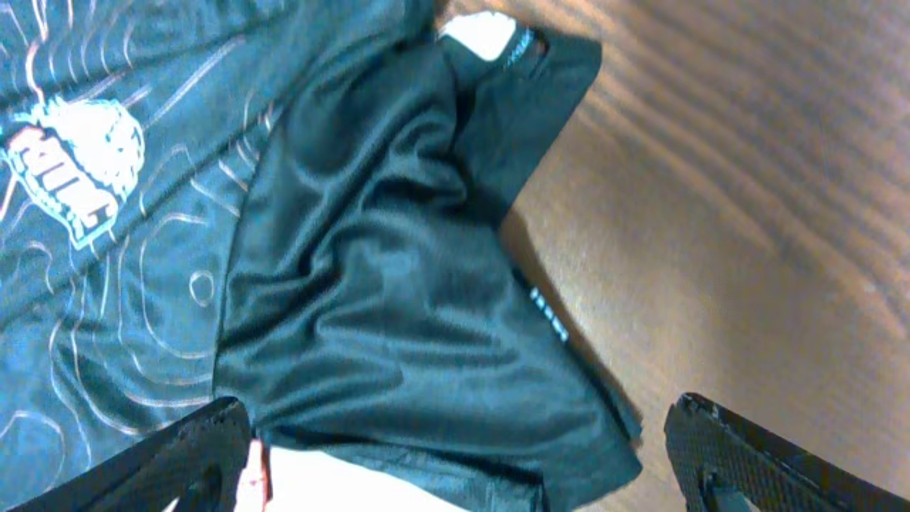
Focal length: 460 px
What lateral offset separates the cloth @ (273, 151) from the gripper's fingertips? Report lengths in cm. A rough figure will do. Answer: 7 centimeters left.
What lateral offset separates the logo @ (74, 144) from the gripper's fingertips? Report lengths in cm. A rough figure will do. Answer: 17 centimeters left.
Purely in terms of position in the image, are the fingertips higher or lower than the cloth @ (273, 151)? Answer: Lower.
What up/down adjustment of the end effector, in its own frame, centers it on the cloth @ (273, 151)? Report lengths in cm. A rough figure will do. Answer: 3 centimeters up.
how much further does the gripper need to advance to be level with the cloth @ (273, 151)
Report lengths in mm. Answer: Approx. 113 millimeters.
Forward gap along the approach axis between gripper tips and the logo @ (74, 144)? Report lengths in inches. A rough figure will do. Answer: Approx. 5 inches.
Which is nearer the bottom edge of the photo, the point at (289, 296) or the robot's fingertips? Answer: The robot's fingertips.
